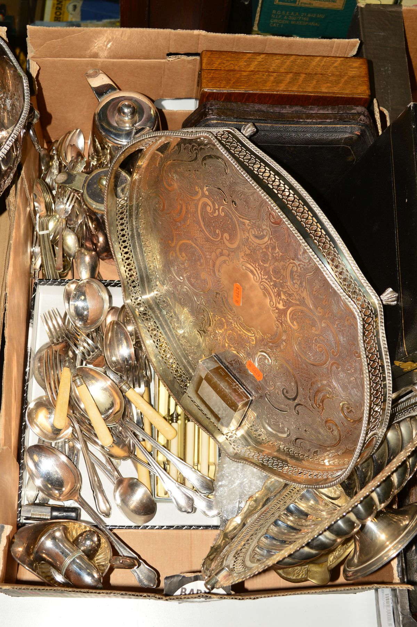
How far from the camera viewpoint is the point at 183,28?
3.99ft

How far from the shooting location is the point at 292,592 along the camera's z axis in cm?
68

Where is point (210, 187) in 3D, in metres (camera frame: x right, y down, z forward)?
(0.00, -0.14, 0.59)

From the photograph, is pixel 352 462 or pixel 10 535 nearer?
pixel 352 462

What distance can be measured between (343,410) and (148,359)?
0.36 metres

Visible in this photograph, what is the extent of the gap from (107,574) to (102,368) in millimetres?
335

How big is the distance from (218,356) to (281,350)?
0.14 m

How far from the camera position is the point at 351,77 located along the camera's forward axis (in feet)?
2.72

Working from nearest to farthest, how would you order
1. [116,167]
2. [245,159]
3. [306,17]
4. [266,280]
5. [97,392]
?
[245,159]
[266,280]
[116,167]
[97,392]
[306,17]

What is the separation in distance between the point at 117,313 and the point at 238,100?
398mm

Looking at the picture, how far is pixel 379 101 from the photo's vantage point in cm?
95

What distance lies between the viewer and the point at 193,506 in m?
0.81

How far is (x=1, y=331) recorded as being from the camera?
29.0 inches

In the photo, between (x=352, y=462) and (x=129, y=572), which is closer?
(x=352, y=462)

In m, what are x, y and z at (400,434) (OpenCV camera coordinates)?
(0.24, 0.15, 0.64)

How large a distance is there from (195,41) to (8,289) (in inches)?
20.9

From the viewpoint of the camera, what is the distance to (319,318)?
506mm

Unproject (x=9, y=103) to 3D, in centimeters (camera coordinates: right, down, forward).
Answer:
(-30, -32, 79)

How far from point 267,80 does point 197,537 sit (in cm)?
76

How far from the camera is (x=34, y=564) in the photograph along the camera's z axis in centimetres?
72

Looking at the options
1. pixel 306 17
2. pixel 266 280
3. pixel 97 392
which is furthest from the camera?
pixel 306 17

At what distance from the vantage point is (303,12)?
4.11 ft

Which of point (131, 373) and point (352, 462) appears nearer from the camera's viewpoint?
point (352, 462)
